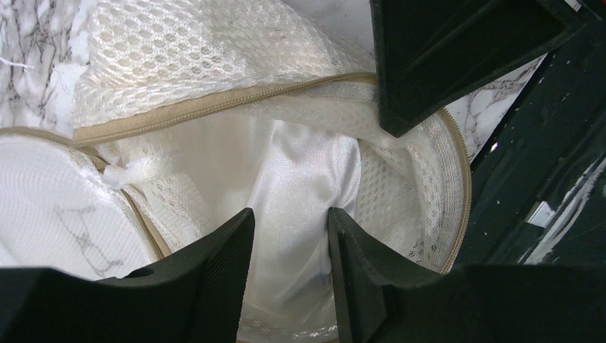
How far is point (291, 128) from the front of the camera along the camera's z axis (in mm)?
152

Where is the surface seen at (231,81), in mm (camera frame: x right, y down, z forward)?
(-32, -40, 130)

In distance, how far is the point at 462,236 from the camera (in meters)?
0.146

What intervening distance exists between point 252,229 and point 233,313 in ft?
0.128

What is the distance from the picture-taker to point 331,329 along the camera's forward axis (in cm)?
15.5

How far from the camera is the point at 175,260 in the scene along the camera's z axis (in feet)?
0.274

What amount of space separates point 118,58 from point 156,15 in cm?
2.4

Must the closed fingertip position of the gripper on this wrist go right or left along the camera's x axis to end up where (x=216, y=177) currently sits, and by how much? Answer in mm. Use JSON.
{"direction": "left", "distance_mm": 43}

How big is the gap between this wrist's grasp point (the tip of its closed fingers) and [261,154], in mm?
36

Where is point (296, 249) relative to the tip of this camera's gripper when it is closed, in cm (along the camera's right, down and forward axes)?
(0.3, 1.7, 0.1)

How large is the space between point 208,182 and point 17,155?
138mm

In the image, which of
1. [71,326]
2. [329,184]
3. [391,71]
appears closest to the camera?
[71,326]

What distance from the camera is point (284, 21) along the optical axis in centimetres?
14.2

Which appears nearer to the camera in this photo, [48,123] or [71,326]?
[71,326]

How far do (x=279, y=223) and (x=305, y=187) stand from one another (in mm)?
21

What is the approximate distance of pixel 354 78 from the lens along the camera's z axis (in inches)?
5.48

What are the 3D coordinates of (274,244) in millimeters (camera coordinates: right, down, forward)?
(-15, 34, 150)

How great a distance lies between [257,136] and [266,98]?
0.098ft

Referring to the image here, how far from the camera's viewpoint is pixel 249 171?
16.9cm

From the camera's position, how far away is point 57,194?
205mm

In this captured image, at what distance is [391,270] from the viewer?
74 millimetres

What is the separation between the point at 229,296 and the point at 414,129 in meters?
0.109

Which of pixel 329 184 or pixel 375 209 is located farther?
pixel 375 209

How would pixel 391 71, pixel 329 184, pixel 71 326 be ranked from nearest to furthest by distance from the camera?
pixel 71 326, pixel 391 71, pixel 329 184

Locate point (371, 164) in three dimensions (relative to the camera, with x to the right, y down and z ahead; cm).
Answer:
(3.9, -0.6, 18.5)

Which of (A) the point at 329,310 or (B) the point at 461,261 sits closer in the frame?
(A) the point at 329,310

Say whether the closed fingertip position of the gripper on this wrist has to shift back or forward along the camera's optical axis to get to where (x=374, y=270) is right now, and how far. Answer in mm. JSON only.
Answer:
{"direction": "back", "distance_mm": 76}
